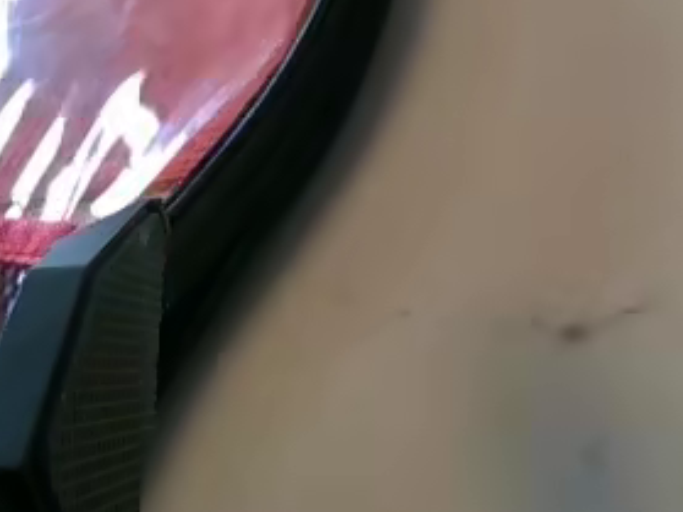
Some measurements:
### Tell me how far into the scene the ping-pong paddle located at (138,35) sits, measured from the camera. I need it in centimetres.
About 24.4 centimetres.

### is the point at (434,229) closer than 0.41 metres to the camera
yes

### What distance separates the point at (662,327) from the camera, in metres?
It's 0.171 metres away.

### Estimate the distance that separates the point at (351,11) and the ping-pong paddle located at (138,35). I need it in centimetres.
~6.0 centimetres

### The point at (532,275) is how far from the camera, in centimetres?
I'd estimate 18.8 centimetres.

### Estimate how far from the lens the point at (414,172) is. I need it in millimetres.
I'd say 212 millimetres.

